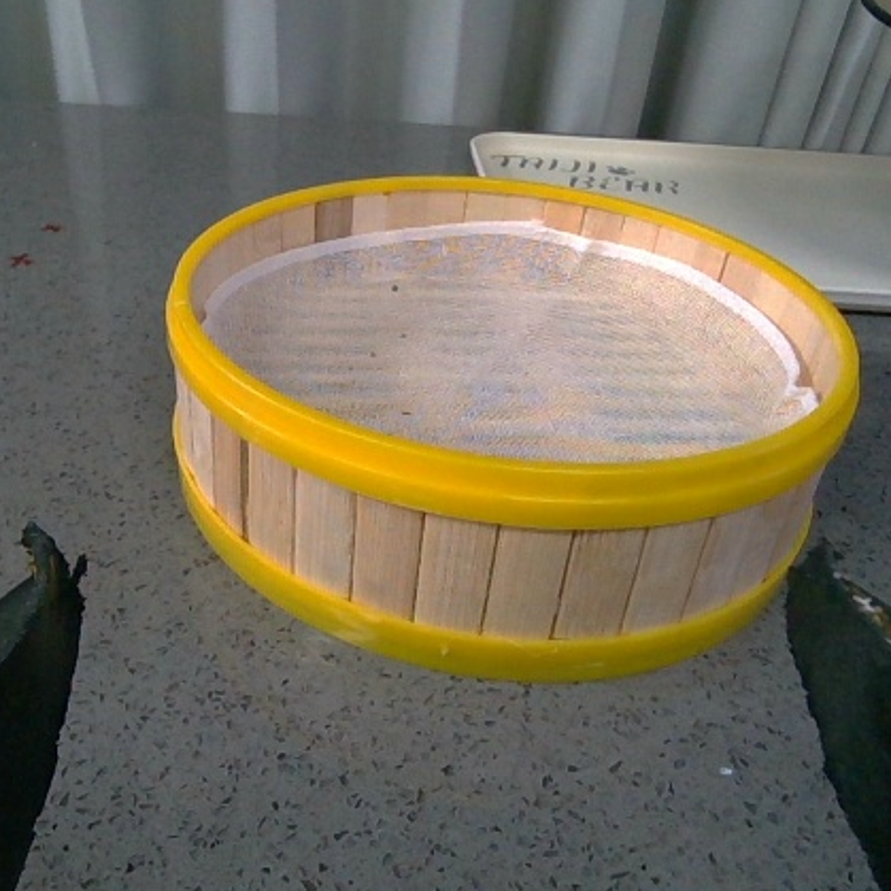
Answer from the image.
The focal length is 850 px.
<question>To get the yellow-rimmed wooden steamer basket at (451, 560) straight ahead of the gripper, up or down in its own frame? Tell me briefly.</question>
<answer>It's down in the gripper's frame.</answer>
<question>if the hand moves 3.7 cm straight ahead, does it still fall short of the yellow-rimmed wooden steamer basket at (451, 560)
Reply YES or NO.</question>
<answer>YES</answer>
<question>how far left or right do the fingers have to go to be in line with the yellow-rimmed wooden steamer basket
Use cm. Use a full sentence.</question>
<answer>The arm's lateral step to align the jaws with the yellow-rimmed wooden steamer basket is 1.6 cm to the right.</answer>
